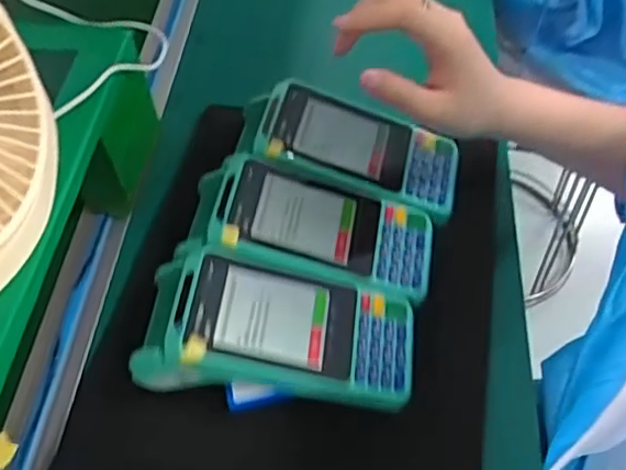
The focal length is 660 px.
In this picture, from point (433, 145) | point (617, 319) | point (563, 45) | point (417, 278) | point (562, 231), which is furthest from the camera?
point (562, 231)

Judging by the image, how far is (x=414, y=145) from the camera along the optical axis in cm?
50.2

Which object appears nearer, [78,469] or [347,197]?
[78,469]

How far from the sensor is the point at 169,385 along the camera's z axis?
0.41 m

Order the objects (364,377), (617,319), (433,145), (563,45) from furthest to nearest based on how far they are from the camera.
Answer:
(563,45), (433,145), (364,377), (617,319)

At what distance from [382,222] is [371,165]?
4.5cm

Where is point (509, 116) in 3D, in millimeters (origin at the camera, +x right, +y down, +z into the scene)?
(131, -79, 440)

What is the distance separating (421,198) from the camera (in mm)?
479

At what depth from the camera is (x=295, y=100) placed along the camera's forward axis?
49.1 cm

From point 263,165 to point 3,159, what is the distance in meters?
0.17

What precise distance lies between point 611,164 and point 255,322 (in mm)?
285

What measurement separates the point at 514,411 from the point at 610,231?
87.9cm

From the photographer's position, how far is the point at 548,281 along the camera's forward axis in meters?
1.22

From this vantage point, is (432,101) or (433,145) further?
(433,145)

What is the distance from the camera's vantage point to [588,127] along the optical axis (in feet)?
1.51

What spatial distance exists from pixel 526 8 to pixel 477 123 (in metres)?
0.38

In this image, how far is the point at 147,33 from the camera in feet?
1.76

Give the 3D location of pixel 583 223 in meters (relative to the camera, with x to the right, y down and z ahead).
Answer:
(0.483, -0.021, 1.177)

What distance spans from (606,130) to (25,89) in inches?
14.79

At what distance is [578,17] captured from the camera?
0.72m

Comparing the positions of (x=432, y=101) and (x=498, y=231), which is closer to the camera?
(x=432, y=101)

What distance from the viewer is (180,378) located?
0.41 metres

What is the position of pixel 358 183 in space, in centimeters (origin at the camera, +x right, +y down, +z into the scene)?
(3.3, -3.7, 47.2)
